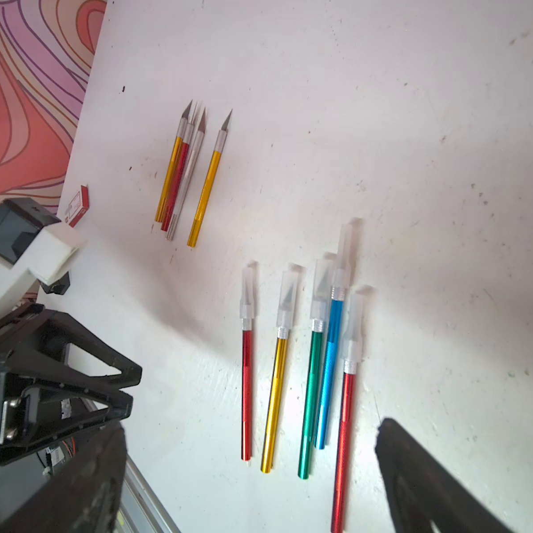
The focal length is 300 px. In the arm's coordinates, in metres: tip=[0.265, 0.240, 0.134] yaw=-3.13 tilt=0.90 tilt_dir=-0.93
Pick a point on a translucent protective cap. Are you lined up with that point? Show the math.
Translucent protective cap: at (286, 294)
Going straight down, the gripper lands at: (369, 388)
Gap right in the image ≈ -0.054 m
Gap up in the image ≈ 0.060 m
Image right, in the arm's axes = (cos(yaw), sin(yaw)) = (cos(-3.13), sin(-3.13)) = (-1.000, -0.012)
Image up, in the arm's axes = (-sin(yaw), cos(yaw)) = (0.012, -1.000)
Move = gap right × image right + gap up × image up = -0.054 × (-1.000, -0.012) + 0.060 × (0.012, -1.000) = (0.055, -0.059) m
New position = tip + move = (0.265, 0.240) + (0.055, -0.059) = (0.320, 0.181) m
Length of the move = √(0.055² + (-0.059)²) = 0.081 m
Lined up (within 0.02 m)? 0.081 ≥ 0.02, so no
